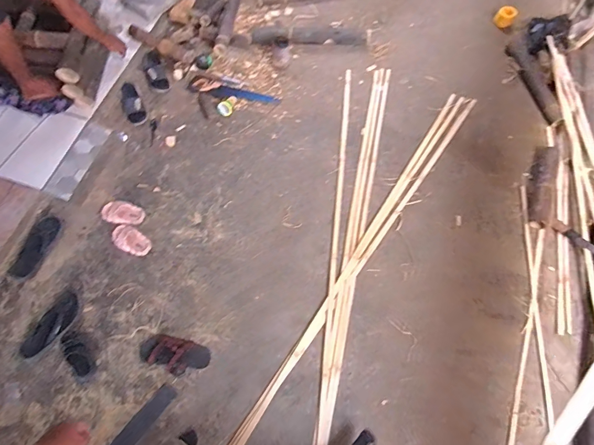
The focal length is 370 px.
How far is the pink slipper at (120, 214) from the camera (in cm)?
163.3
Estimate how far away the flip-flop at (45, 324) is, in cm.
142.6
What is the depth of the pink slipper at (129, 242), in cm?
158.3
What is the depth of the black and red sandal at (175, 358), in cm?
140.2
